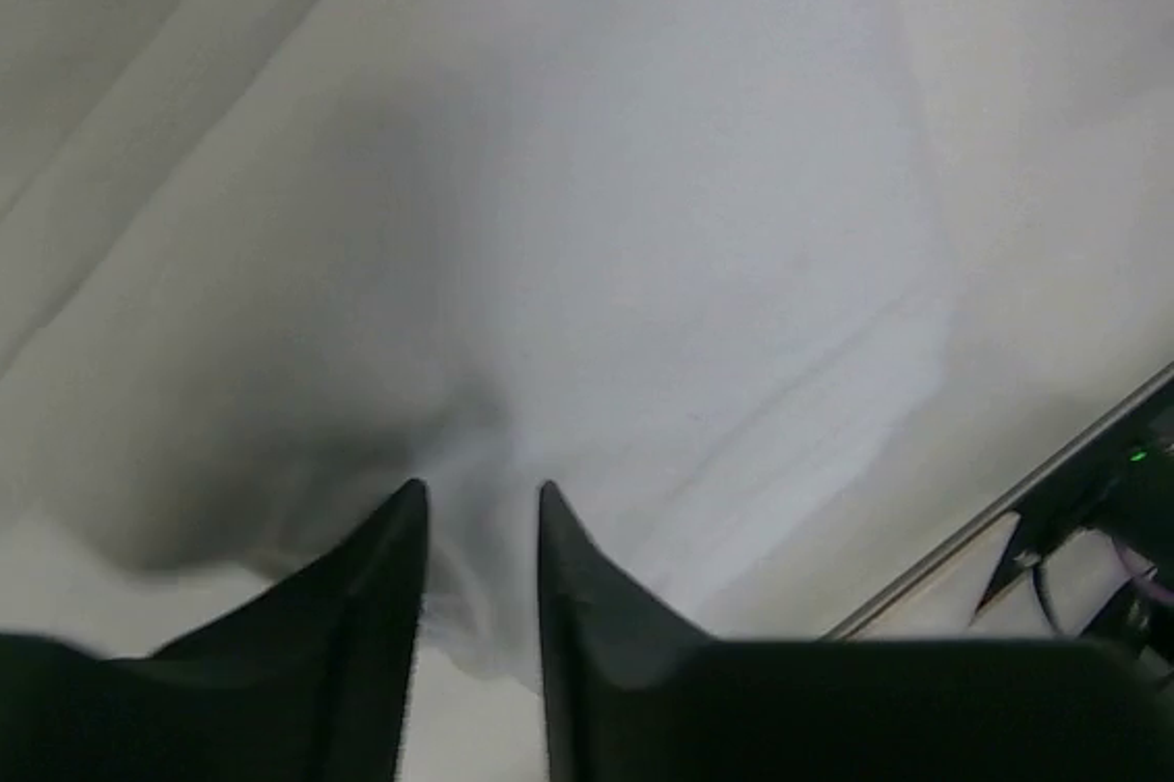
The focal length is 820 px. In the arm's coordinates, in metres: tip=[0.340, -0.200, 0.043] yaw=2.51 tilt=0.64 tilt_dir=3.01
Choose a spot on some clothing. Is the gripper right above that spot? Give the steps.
Clothing: at (635, 270)
Spot straight below the gripper: (412, 423)
Offset right in the picture ≈ 0.056 m
Offset up in the picture ≈ 0.021 m
Picture right, in the arm's axes = (cos(yaw), sin(yaw)) = (cos(2.51), sin(2.51)) = (-0.807, 0.590)
Picture up, in the arm's axes = (-sin(yaw), cos(yaw)) = (-0.590, -0.807)
Move = offset right × picture right + offset up × picture up = 0.056 × (-0.807, 0.590) + 0.021 × (-0.590, -0.807) = (-0.058, 0.016) m
New position = tip + move = (0.340, -0.200) + (-0.058, 0.016) = (0.282, -0.184) m
Length of the move = √((-0.058)² + 0.016²) = 0.060 m
Lined up (within 0.02 m)? 0.060 ≥ 0.02, so no
